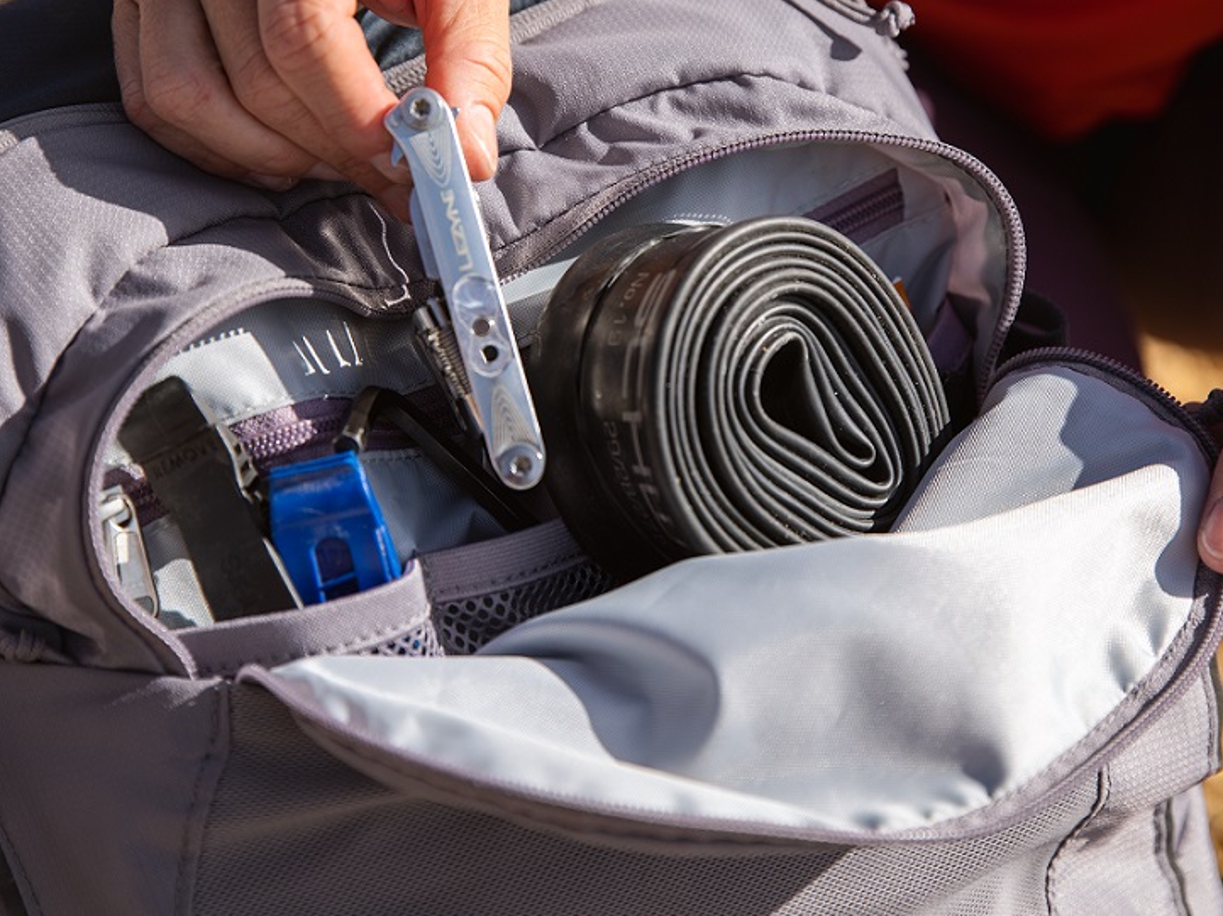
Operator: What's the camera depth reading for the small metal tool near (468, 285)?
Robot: 53.1 cm.
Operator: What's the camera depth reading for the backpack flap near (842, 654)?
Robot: 50.0 cm.
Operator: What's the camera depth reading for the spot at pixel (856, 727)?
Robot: 50.1 cm.
